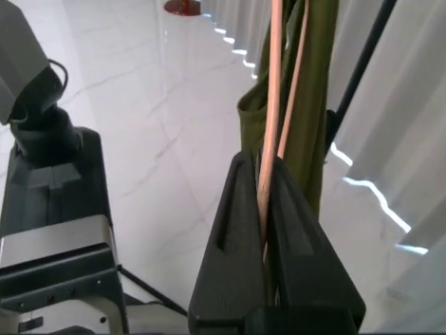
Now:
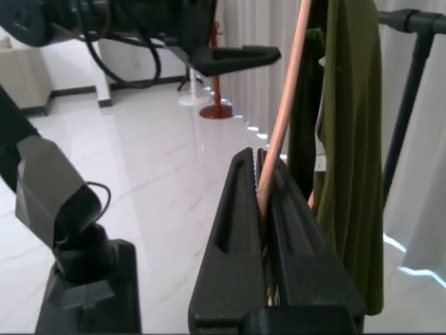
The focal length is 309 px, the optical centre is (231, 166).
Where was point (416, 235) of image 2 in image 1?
[362, 151]
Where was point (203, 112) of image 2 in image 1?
[168, 6]
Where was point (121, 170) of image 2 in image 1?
[76, 64]
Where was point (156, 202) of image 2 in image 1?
[115, 101]
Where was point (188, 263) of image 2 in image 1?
[149, 163]
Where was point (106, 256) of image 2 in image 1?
[71, 141]
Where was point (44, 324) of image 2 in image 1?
[10, 202]
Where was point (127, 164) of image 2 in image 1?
[82, 58]
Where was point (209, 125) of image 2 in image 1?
[174, 22]
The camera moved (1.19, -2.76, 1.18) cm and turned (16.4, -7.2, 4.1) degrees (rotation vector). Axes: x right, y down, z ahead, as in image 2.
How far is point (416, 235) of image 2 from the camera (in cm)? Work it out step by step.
In image 1: (362, 151)
Lens distortion: small
Corrected for the turn = (362, 151) rotated by (-16.4, 7.2, -4.1) degrees = (416, 231)
Parallax in y = 231 - 235 = -4 px, too small to triangulate
Depth by eye ≈ 134.2 cm
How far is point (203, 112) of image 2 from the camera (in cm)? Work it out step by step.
In image 1: (168, 6)
Lens distortion: small
Corrected for the turn = (168, 6) rotated by (-16.4, 7.2, -4.1) degrees = (205, 111)
Parallax in x = 205 - 203 = 2 px, too small to triangulate
Depth by eye ≈ 326.2 cm
